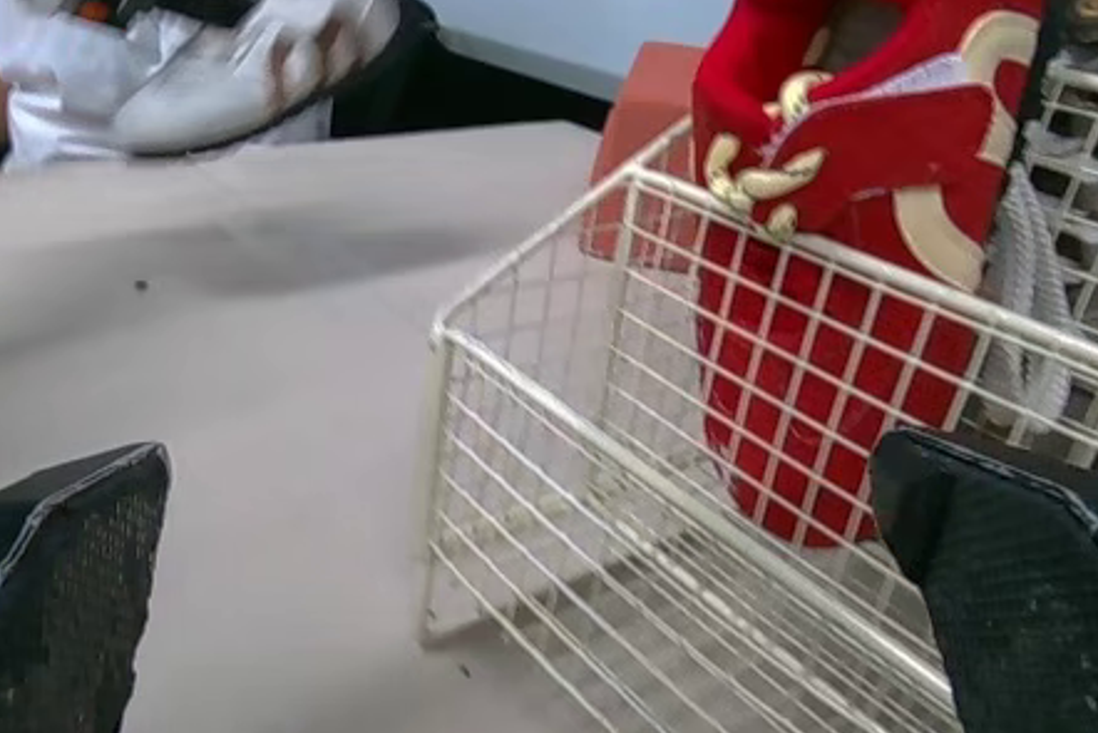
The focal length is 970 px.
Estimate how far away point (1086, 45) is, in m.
0.235
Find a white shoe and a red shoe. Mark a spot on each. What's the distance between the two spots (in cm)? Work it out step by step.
White shoe: pixel (326, 26), depth ≈ 48.7 cm
Red shoe: pixel (878, 160), depth ≈ 20.3 cm
Gap across the image ≈ 19.8 cm
Depth gap = 48.7 − 20.3 = 28.4 cm
Total distance = √(gap across the image² + depth gap²) = √(19.8² + 28.4²) = 34.6 cm
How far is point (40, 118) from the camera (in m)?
0.829
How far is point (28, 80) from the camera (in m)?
0.811
